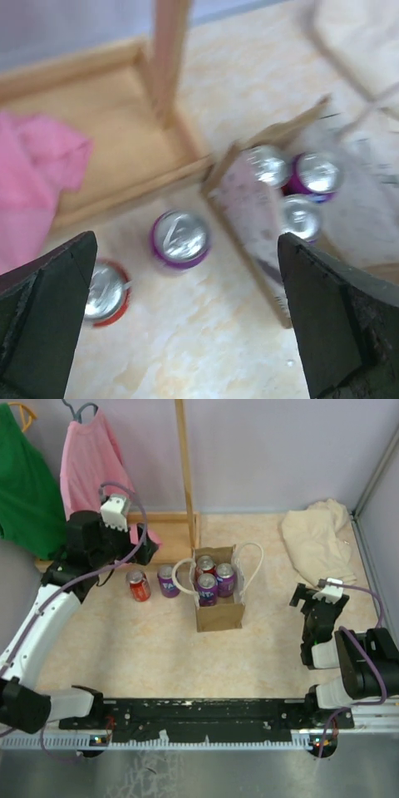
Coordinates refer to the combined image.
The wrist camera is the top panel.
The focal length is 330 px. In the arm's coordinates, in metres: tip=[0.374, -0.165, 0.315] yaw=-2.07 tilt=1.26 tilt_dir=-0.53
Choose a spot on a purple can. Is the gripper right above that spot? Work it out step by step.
Purple can: pixel (180, 238)
Where the gripper would land: (169, 300)
Error right in the picture ≈ 0.007 m
Error up in the picture ≈ 0.049 m
Picture right, in the arm's axes = (cos(yaw), sin(yaw)) = (cos(-2.07), sin(-2.07)) = (-0.479, -0.878)
Picture up, in the arm's axes = (-sin(yaw), cos(yaw)) = (0.878, -0.479)
Move = error right × picture right + error up × picture up = 0.007 × (-0.479, -0.878) + 0.049 × (0.878, -0.479) = (0.040, -0.030) m
Target = tip + move = (0.374, -0.165) + (0.040, -0.030) = (0.414, -0.195) m
Distance to move = √(0.040² + (-0.030)²) = 0.050 m
Lined up (within 0.02 m)? 0.050 ≥ 0.02, so no
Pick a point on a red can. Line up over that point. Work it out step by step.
Red can: pixel (106, 292)
Where the gripper would land: (169, 300)
Error right in the picture ≈ -0.062 m
Error up in the picture ≈ -0.004 m
Picture right, in the arm's axes = (cos(yaw), sin(yaw)) = (cos(-2.07), sin(-2.07)) = (-0.479, -0.878)
Picture up, in the arm's axes = (-sin(yaw), cos(yaw)) = (0.878, -0.479)
Move = error right × picture right + error up × picture up = -0.062 × (-0.479, -0.878) + (-0.004) × (0.878, -0.479) = (0.026, 0.056) m
Target = tip + move = (0.374, -0.165) + (0.026, 0.056) = (0.400, -0.109) m
Distance to move = √(0.026² + 0.056²) = 0.062 m
Lined up before moving (within 0.02 m)? 0.062 ≥ 0.02, so no
